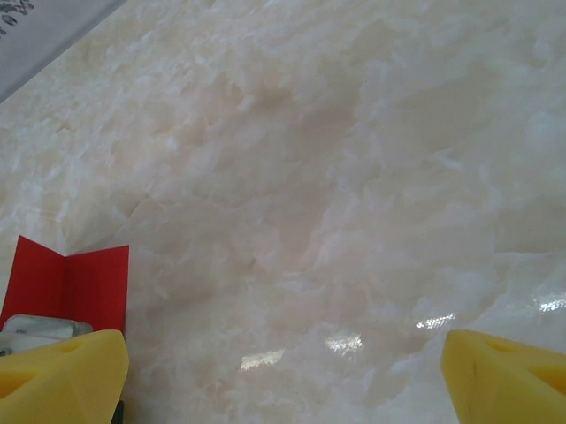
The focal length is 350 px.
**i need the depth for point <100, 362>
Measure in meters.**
The depth is 0.081 m.

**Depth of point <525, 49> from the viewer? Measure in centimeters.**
19.6 cm, roughly.

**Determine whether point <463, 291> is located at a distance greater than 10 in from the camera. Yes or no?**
No.

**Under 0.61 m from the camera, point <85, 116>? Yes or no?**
Yes.

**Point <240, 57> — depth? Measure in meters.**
That's 0.299 m.

